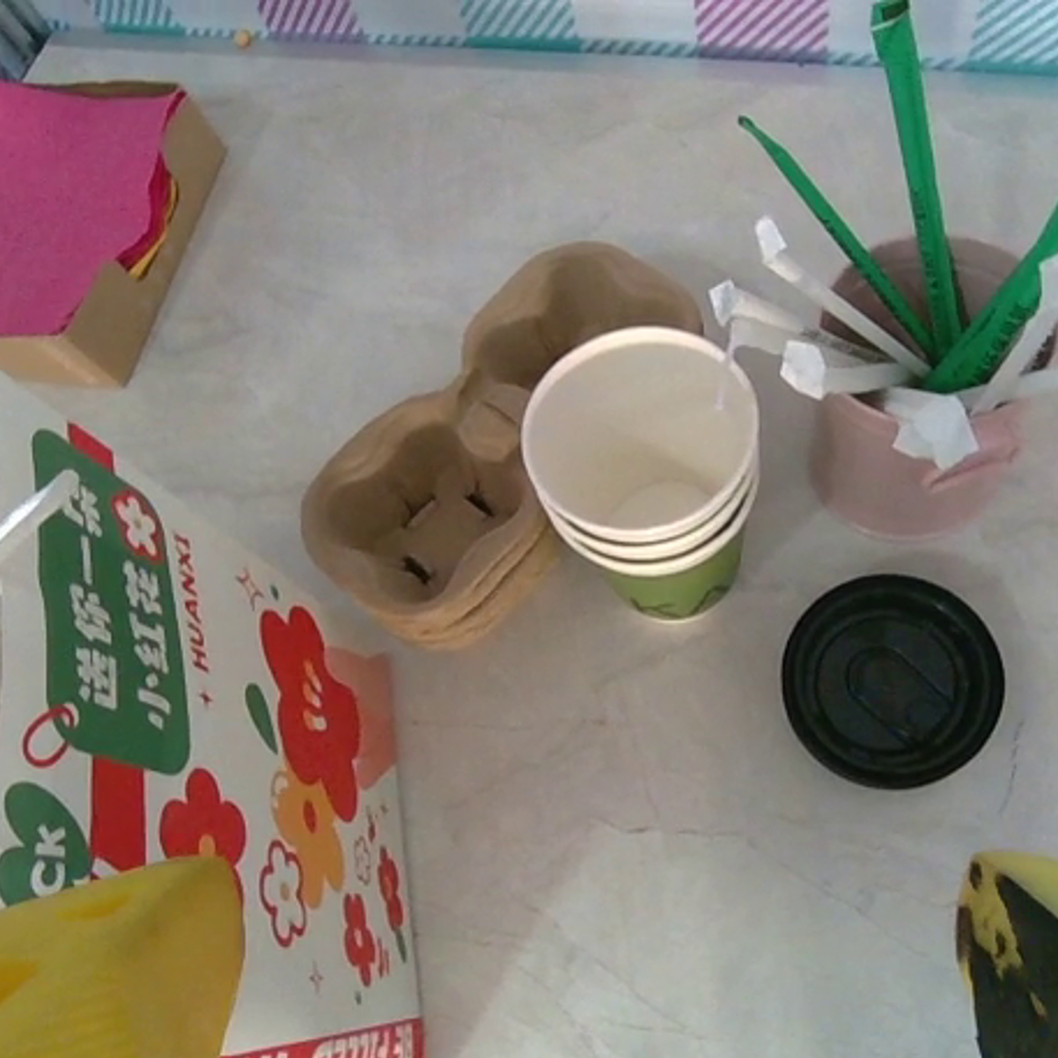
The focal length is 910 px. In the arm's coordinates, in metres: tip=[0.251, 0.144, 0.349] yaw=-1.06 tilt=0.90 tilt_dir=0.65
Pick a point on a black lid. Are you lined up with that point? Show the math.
Black lid: at (894, 670)
Where the gripper would land if lowered vertically: (725, 959)
Offset right in the image ≈ 0.083 m
Offset up in the image ≈ 0.116 m
Image right, in the arm's axes = (cos(yaw), sin(yaw)) = (cos(-1.06), sin(-1.06)) = (0.489, -0.872)
Image up, in the arm's axes = (-sin(yaw), cos(yaw)) = (0.872, 0.489)
Move = offset right × image right + offset up × image up = 0.083 × (0.489, -0.872) + 0.116 × (0.872, 0.489) = (0.142, -0.016) m
Goal = tip + move = (0.251, 0.144) + (0.142, -0.016) = (0.393, 0.128) m
Length of the move = √(0.142² + (-0.016)²) = 0.143 m
Lined up (within 0.02 m)? 0.143 ≥ 0.02, so no
